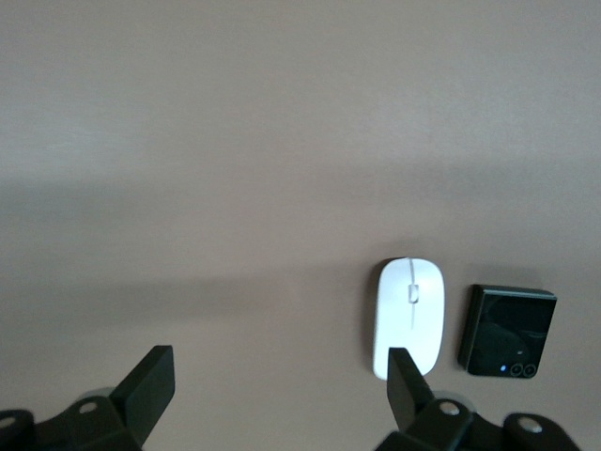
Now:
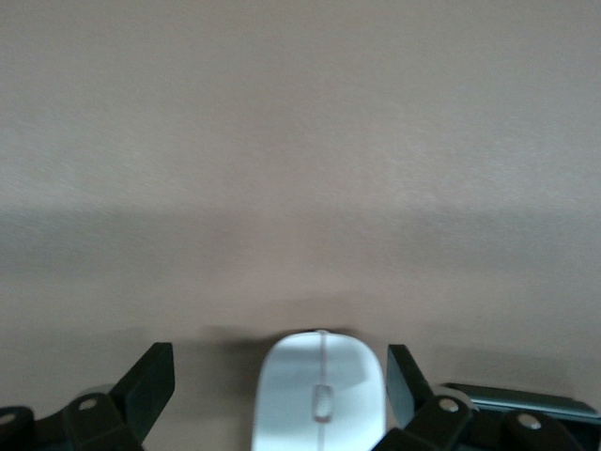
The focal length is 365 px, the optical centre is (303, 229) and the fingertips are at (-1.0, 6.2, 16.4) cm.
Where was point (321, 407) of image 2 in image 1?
[413, 296]
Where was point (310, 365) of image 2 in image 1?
[405, 273]
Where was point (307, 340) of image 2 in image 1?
[402, 261]
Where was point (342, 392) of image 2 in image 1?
[423, 287]
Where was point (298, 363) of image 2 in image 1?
[399, 273]
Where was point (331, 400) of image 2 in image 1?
[418, 291]
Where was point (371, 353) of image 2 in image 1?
[437, 267]
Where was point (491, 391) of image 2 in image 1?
[496, 287]
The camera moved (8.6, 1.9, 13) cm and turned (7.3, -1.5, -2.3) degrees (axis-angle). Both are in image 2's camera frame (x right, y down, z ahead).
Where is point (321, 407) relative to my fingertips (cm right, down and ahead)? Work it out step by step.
Match in image 1: (413, 296)
Lens distortion: small
Corrected for the turn = (413, 296) rotated by (-7.3, 1.5, 2.3) degrees = (424, 351)
Shift in x = 424 - 321 = 103 px
Pixels from centre = 424 - 303 = 121 px
Depth = (focal length · move right - pixels from centre · move ahead) / shift = (365 · 8.6 - 121 · 13) / 103 = (3139 - 1573) / 103 = 1566 / 103 = 15.2 cm
Right of the camera = (x - centre x) · depth / focal length = (321 - 303) · 15.2 / 365 = 0.7 cm
Down from the camera = (y - centre y) · depth / focal length = (407 - 229) · 15.2 / 365 = 7.4 cm
From the fingertips = (right, down, depth) - fingertips = (0.7, 7.4, 15.2) - (-1.0, 6.2, 16.4) = (1.7, 1.2, -1.2) cm
Is that point where the fingertips would close? maybe
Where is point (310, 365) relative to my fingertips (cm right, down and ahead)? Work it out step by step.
Match in image 1: (405, 273)
Lens distortion: small
Corrected for the turn = (405, 273) rotated by (-7.3, 1.5, 2.3) degrees = (415, 326)
Shift in x = 415 - 310 = 105 px
Pixels from centre = 415 - 303 = 112 px
Depth = (focal length · move right - pixels from centre · move ahead) / shift = (365 · 8.6 - 112 · 13) / 105 = (3139 - 1456) / 105 = 1683 / 105 = 16.0 cm
Right of the camera = (x - centre x) · depth / focal length = (310 - 303) · 16.0 / 365 = 0.3 cm
Down from the camera = (y - centre y) · depth / focal length = (365 - 229) · 16.0 / 365 = 6.0 cm
From the fingertips = (right, down, depth) - fingertips = (0.3, 6.0, 16.0) - (-1.0, 6.2, 16.4) = (1.3, -0.2, -0.4) cm
Is that point where the fingertips would close? yes
